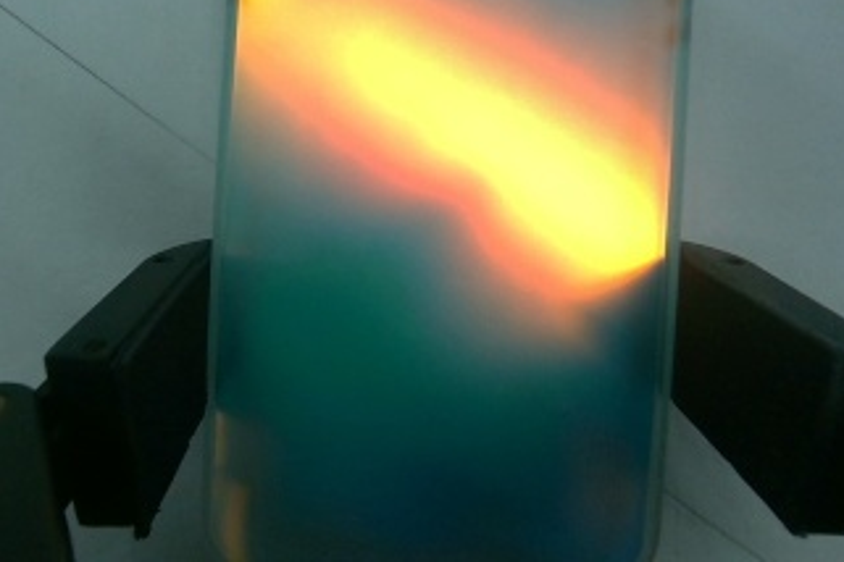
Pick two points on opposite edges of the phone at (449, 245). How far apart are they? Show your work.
True span ~ 6.7 cm
Edge pixels: (217, 236), (674, 255)
Apparent span = sqrt((674 - 217)**2 + (255 - 236)**2) = 457 px
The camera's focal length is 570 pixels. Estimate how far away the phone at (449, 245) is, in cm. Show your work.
Distance = focal length * true span / apparent span = 570 * 6.7 / 457 = 8.4 cm
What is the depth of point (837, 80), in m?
0.100
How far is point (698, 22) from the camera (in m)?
0.097
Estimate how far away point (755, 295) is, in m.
0.070
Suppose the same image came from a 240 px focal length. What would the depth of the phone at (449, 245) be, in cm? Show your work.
Distance = focal length * true span / apparent span = 240 * 6.7 / 457 = 3.5 cm
